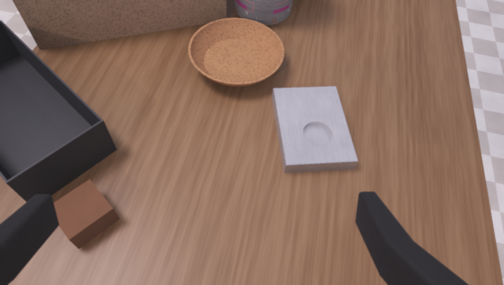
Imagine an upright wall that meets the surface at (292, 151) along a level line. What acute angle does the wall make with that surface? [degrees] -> Around 90 degrees.
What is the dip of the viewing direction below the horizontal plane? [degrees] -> Around 56 degrees.
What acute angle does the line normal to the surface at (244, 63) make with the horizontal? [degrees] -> Around 90 degrees.
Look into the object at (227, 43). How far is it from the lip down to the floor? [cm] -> Around 1.6 cm.
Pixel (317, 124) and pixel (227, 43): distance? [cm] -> Around 13.5 cm.
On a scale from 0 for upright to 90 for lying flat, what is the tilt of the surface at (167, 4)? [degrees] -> Around 0 degrees.
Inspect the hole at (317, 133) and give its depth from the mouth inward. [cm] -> Around 0.4 cm.
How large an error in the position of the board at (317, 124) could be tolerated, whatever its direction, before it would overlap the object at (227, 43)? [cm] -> Around 1.1 cm.
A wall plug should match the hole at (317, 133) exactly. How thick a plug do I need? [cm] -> Around 2.6 cm.
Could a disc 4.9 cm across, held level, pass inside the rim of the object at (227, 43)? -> Yes.
